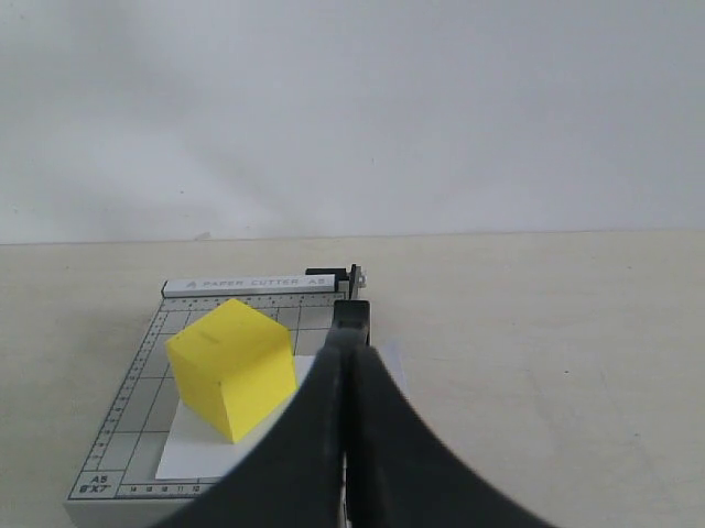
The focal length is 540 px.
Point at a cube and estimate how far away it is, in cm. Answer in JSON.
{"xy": [231, 360], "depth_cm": 35.7}
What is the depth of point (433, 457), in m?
0.077
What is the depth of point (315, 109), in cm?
57.0
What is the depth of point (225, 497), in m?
0.065
